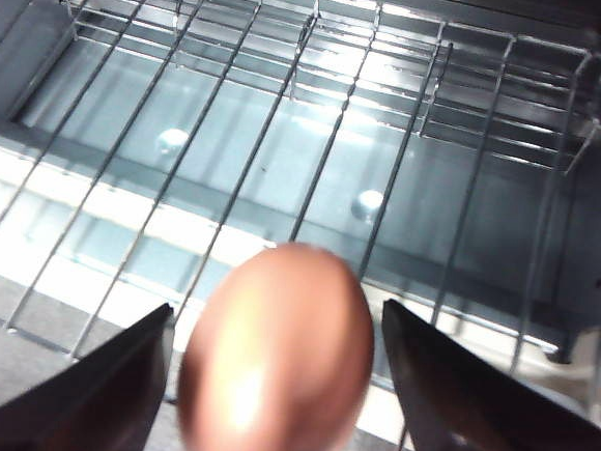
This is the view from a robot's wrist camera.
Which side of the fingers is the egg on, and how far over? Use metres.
0.001 meters left.

